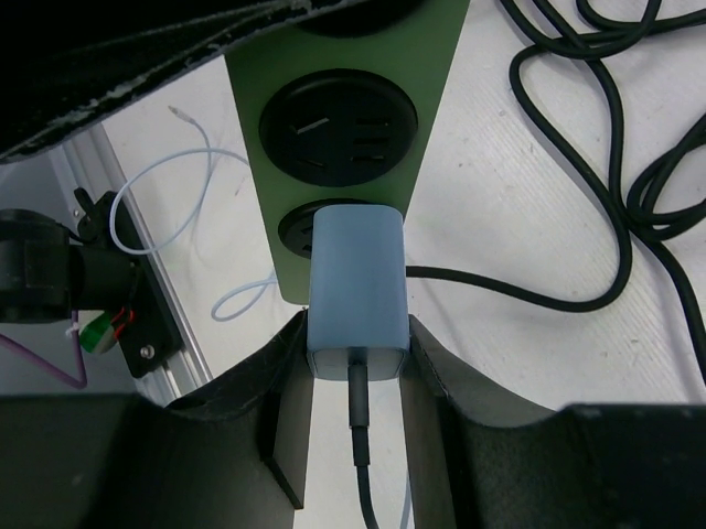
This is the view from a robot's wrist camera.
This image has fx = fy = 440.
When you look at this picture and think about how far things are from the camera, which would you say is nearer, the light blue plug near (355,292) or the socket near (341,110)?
The socket.
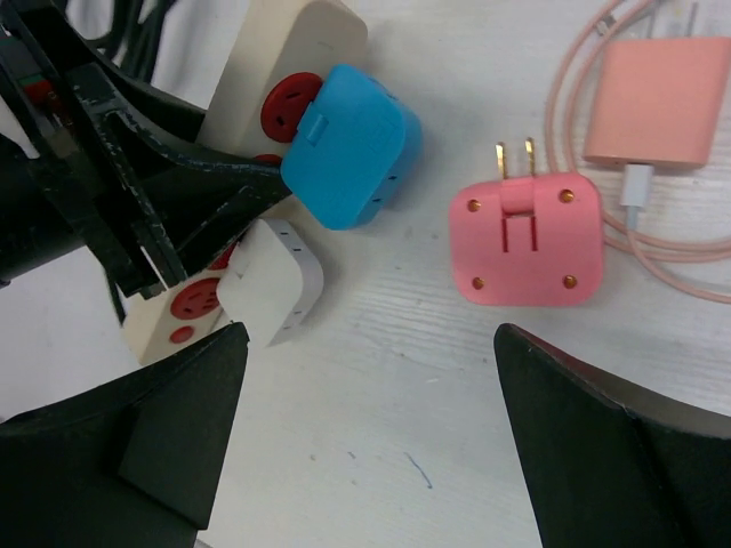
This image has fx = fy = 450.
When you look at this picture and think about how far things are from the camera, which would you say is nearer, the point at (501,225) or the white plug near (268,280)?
The point at (501,225).
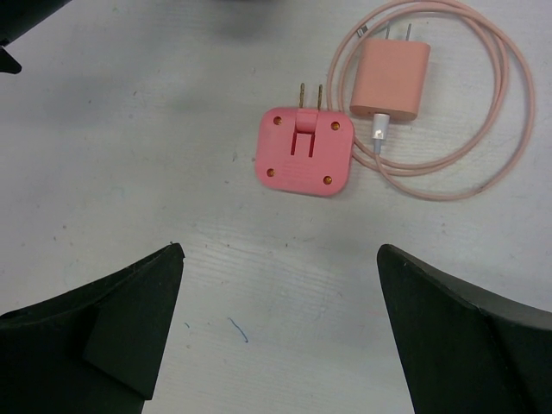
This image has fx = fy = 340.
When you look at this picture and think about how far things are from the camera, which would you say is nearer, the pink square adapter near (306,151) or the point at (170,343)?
The pink square adapter near (306,151).
